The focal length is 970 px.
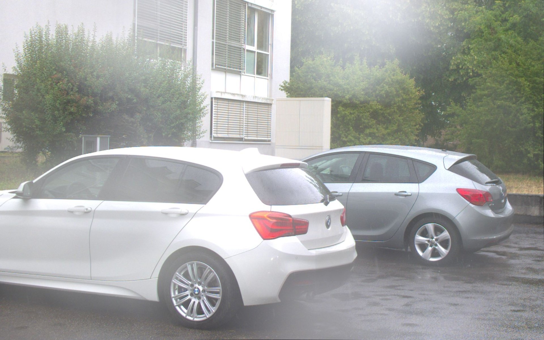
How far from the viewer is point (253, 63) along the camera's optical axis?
30.5m

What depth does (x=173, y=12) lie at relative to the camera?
90.2ft

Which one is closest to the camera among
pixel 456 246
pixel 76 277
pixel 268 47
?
pixel 76 277

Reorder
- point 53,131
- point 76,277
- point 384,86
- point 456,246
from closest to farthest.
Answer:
point 76,277 → point 456,246 → point 53,131 → point 384,86

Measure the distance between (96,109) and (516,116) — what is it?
44.4 feet

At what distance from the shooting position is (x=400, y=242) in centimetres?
1234

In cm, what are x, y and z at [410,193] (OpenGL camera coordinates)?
(177, -34, -1230)

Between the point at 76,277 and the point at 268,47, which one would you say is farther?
the point at 268,47

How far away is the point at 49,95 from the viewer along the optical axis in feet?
49.8

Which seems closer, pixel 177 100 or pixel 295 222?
pixel 295 222

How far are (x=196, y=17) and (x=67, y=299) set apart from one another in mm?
19106

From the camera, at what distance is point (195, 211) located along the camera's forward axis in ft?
25.6

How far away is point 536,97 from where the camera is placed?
81.5 feet

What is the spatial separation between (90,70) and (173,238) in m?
8.41

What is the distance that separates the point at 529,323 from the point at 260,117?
22768 millimetres

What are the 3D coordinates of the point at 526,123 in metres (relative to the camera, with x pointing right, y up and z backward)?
(6.78, 1.14, -25.73)

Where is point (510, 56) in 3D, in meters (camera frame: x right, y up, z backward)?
(6.57, 2.99, -26.52)

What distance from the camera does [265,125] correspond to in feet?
103

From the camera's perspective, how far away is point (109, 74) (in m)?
15.5

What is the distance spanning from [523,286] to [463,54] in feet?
105

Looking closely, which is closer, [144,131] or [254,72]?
[144,131]

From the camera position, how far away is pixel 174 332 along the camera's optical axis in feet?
25.3

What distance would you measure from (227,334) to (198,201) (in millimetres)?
1208
